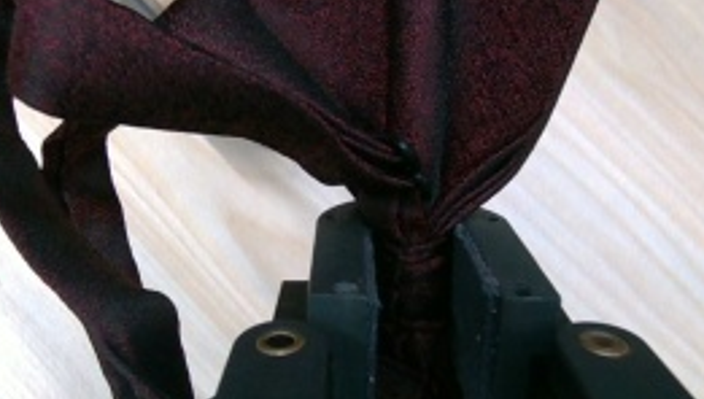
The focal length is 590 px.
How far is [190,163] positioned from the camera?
236mm

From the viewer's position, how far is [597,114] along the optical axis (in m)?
0.263

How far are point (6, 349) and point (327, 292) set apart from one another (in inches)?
7.50

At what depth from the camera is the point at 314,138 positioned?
0.303 ft

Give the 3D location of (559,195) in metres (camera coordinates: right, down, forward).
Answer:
(0.089, -0.002, 0.252)

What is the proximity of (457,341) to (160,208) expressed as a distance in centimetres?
16.8

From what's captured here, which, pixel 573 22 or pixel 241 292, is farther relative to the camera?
pixel 241 292

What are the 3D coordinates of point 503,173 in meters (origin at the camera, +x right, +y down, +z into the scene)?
(0.024, -0.004, 0.093)

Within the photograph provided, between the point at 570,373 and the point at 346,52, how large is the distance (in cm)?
5.6

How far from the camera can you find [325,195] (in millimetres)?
239

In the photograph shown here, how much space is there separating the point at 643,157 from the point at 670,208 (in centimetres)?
2.5

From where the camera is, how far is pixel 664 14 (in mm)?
279

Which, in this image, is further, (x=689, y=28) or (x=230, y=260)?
(x=689, y=28)

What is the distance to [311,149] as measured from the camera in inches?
3.69

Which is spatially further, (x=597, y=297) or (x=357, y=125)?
(x=597, y=297)

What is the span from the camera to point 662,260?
25.1 centimetres

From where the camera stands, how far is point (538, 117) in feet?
0.293
